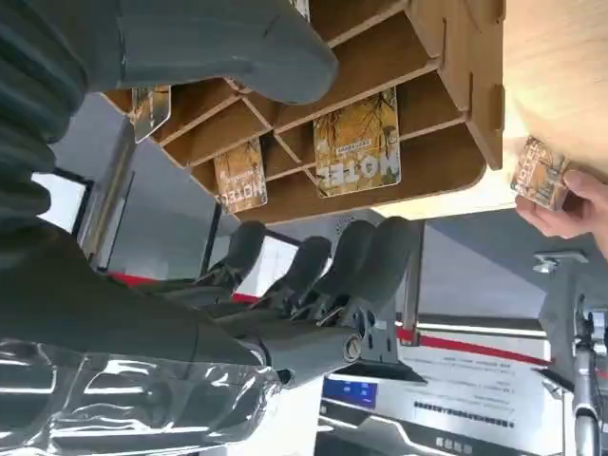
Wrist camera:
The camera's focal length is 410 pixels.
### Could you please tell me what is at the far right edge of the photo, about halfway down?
It is a person's hand holding a small tan and orange card or stack of cards.

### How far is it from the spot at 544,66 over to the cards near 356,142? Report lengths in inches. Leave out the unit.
7.5

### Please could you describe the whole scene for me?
A dark grey robotic hand with several fingers is in the foreground, near a wooden rack with compartments holding printed cards. A person's hand is over a light wooden surface at the right. The background is an indoor space with grey and white panels and red stripes, and the view appears to be turned upside down.

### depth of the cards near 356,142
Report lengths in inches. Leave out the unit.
8.1

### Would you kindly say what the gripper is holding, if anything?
Nothing that can be seen.

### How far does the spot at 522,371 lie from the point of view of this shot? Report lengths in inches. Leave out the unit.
245.0

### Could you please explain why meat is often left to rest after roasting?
Resting lets the juices settle and spread through the meat, so less is lost when it is carved.

